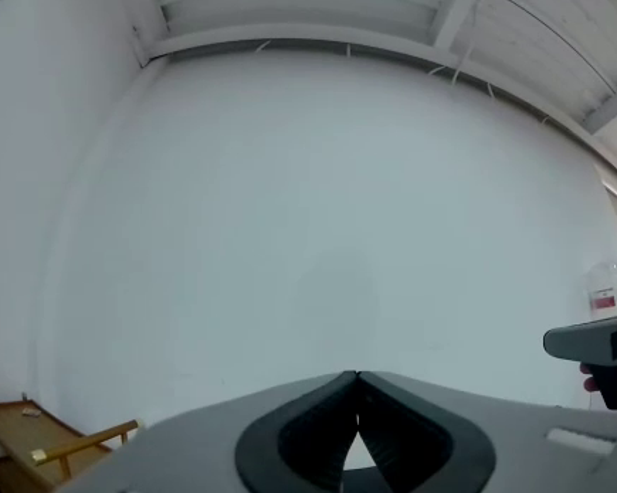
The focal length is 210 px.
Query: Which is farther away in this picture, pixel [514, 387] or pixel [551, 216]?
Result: Pixel [551, 216].
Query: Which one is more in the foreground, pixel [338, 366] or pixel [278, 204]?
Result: Pixel [338, 366].
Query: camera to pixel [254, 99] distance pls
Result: 34.4 in.
